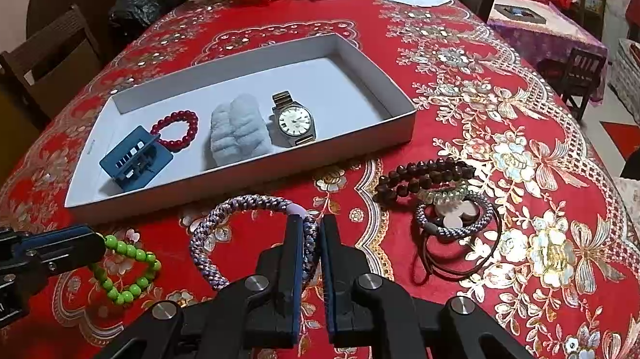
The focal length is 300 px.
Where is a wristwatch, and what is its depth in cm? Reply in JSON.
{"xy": [295, 122], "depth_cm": 28.1}
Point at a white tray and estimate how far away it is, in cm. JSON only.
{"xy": [362, 113], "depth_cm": 30.8}
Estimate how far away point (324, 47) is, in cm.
40.9
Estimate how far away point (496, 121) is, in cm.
27.6
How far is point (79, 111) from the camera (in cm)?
43.0
